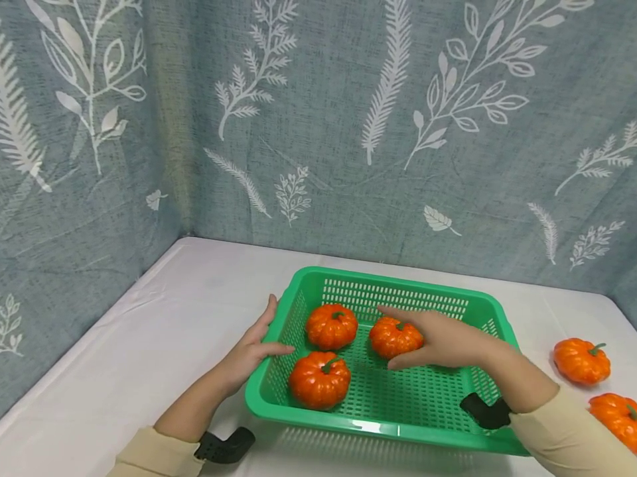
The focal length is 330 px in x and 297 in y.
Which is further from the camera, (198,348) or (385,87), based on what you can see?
(198,348)

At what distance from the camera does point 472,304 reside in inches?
20.76

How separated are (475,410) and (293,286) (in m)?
0.30

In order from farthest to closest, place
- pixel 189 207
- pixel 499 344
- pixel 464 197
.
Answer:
pixel 189 207
pixel 464 197
pixel 499 344

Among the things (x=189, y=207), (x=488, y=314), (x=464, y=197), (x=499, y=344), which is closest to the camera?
(x=499, y=344)

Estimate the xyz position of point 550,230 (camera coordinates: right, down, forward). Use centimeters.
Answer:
(47.4, -1.9, 61.3)

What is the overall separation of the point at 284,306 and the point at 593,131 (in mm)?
589

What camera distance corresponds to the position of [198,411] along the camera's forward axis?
0.37 m

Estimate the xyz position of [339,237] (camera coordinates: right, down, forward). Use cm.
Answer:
(4.7, -0.1, 71.2)

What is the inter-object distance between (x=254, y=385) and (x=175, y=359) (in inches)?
8.23

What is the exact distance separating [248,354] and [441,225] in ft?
1.50

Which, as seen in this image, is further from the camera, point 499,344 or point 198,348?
point 198,348

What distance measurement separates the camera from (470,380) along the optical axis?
1.619 ft

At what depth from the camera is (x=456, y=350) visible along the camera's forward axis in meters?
0.34

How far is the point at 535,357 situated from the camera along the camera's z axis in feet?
1.78

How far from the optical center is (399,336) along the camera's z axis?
50.3cm

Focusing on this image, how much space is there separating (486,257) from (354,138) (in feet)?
1.34

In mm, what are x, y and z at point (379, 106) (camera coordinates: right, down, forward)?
(98, -237, 519)

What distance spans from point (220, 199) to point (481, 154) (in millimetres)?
508

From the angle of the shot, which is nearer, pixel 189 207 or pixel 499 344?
pixel 499 344

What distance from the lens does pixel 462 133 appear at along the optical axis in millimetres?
535

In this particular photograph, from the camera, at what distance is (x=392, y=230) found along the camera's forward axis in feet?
2.23

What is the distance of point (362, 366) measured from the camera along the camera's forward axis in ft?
1.68
